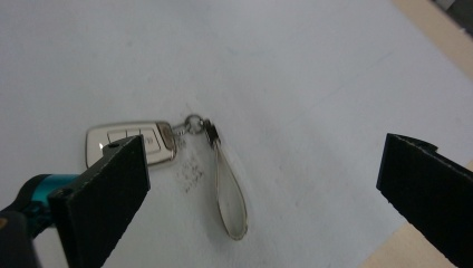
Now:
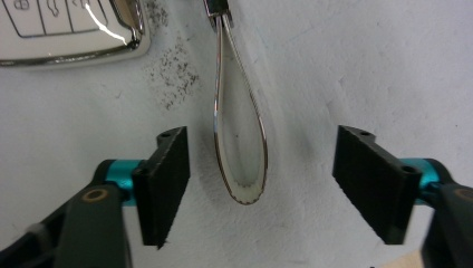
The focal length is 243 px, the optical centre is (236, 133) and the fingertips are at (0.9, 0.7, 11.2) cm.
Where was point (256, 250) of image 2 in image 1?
out of view
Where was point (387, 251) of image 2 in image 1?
out of view
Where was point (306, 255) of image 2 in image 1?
out of view
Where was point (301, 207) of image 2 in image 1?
[273, 247]
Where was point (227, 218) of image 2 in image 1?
[227, 261]
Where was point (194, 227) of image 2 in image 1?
out of view
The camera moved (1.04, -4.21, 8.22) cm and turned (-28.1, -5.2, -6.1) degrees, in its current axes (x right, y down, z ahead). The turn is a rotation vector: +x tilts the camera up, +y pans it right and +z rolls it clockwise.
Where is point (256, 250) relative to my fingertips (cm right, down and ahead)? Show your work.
Match in image 1: out of view, so can't triangulate
Depth by eye ~ 12.1 cm
Right of the camera = (x - centre x) * depth / focal length = (256 - 236) * 12.1 / 243 = 1.0 cm
Down from the camera = (y - centre y) * depth / focal length = (250 - 133) * 12.1 / 243 = 5.8 cm
Offset = (right, down, depth) - fingertips = (1.0, 5.8, 12.1) - (0.9, 0.7, 11.2) = (0.1, 5.1, 0.9) cm
Between the fingers? no
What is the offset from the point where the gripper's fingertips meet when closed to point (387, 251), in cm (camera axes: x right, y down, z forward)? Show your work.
Match in image 1: out of view, so can't triangulate
Depth by eye ~ 12.2 cm
Right of the camera = (x - centre x) * depth / focal length = (387 - 236) * 12.2 / 243 = 7.6 cm
Down from the camera = (y - centre y) * depth / focal length = (251 - 133) * 12.2 / 243 = 5.9 cm
Offset = (right, down, depth) - fingertips = (7.6, 5.9, 12.2) - (0.9, 0.7, 11.2) = (6.7, 5.2, 1.0) cm
Between the fingers? no
